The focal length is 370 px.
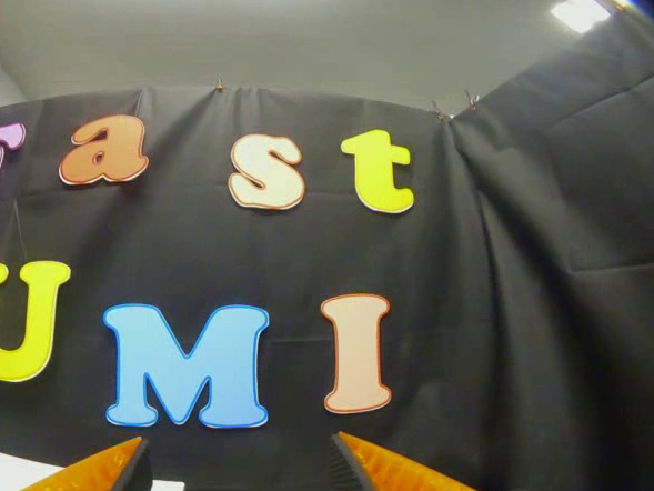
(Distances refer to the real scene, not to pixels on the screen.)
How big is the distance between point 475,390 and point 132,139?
1.070m

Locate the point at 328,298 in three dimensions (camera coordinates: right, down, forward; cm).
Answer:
(0.4, 12.8, 76.1)

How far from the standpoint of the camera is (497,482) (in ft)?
1.926

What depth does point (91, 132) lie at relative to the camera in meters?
0.698

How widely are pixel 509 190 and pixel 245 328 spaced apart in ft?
2.471

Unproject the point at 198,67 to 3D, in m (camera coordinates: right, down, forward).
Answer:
(-0.644, -1.198, 1.713)

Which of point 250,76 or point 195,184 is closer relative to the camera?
point 195,184

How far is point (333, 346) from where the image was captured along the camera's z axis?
727 millimetres

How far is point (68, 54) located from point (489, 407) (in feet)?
8.315

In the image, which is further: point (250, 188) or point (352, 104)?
point (352, 104)

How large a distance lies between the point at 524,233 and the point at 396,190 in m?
0.356

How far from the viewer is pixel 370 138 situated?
3.192 ft

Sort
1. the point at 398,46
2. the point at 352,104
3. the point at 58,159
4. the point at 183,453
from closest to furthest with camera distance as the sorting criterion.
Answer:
1. the point at 183,453
2. the point at 58,159
3. the point at 352,104
4. the point at 398,46

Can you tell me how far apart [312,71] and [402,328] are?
5.750ft

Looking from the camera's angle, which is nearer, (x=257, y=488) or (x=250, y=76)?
(x=257, y=488)

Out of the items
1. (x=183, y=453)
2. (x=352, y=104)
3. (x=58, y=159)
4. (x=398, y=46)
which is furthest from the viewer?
(x=398, y=46)

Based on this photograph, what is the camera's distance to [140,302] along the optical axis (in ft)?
2.026

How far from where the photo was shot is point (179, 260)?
26.60 inches

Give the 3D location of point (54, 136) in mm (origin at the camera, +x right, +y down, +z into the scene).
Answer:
(-651, -353, 665)

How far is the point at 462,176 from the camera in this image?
3.220 feet

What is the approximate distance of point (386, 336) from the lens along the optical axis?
0.775m

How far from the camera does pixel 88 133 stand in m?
0.694

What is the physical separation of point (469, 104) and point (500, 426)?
3.298 ft
